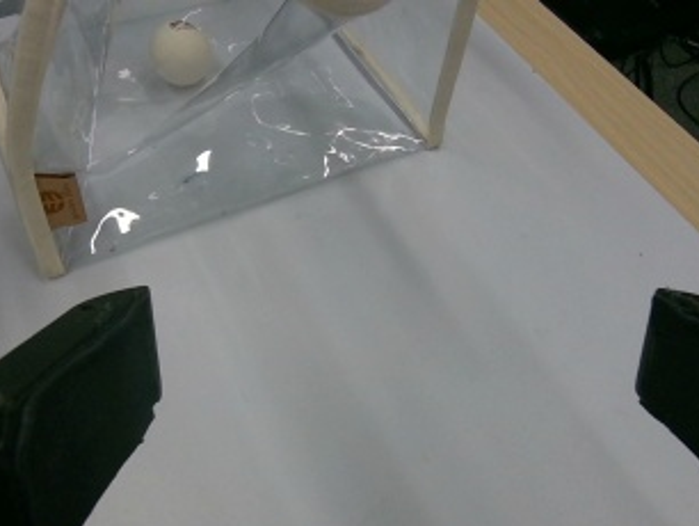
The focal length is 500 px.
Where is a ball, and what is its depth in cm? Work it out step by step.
Position in the image: (183, 51)
Opposite edges: (151, 53), (213, 53)
Size in pixels = 213 - 151 = 62 px
Physical size ≈ 4.4 cm
Distance = focal length · physical size / size in pixels = 500 · 4.4 / 62 = 35.5 cm
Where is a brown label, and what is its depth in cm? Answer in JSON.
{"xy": [62, 200], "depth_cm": 24.3}
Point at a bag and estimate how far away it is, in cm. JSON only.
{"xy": [218, 126], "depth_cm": 32.8}
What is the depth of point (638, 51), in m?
1.432
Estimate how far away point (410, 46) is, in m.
0.387
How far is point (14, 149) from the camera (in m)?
0.214
